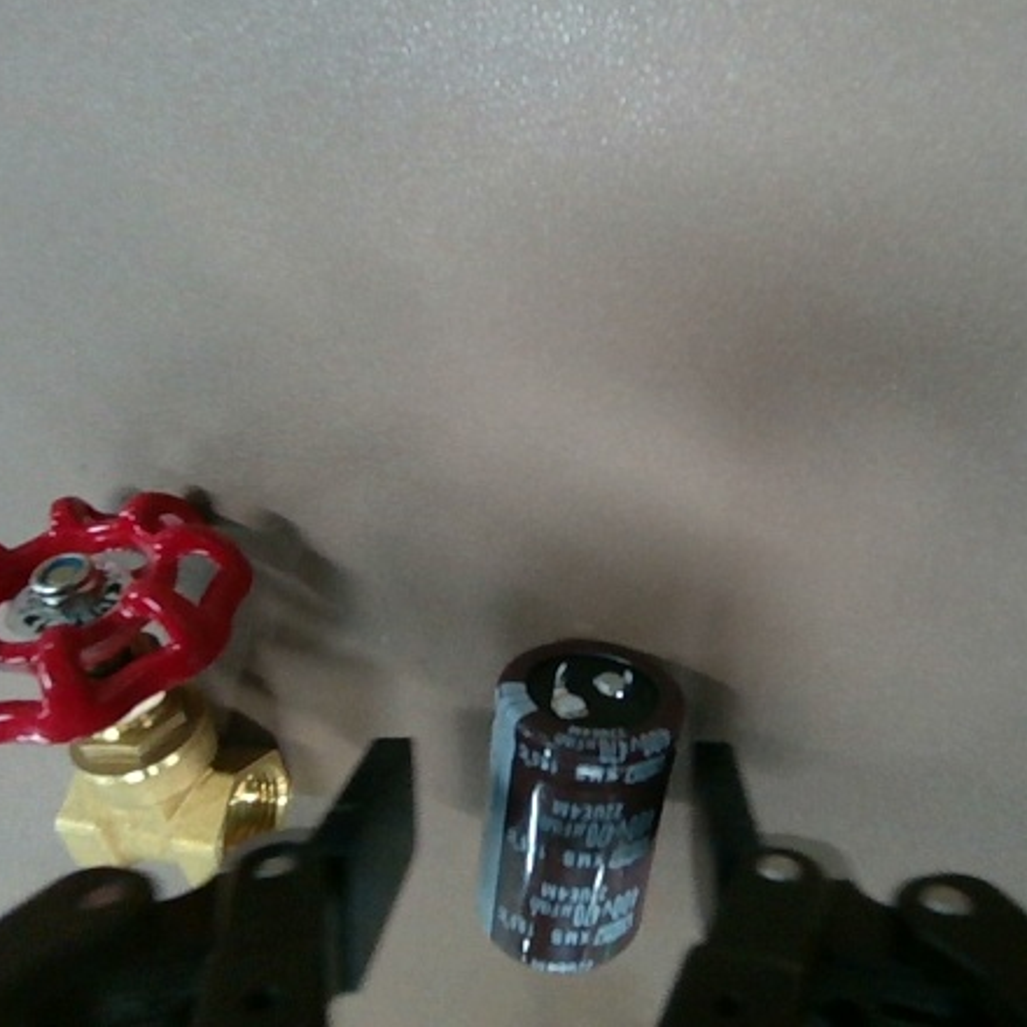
(1) If one person said the dark capacitor is left of the red-handled brass valve and another said the red-handled brass valve is left of the dark capacitor, which claim would be wrong, the first claim or the second claim?
Solution: The first claim.
(2) If the image were mirrored left-to-right, which side would the dark capacitor be on relative to the red-handled brass valve, right or left?
Solution: Left.
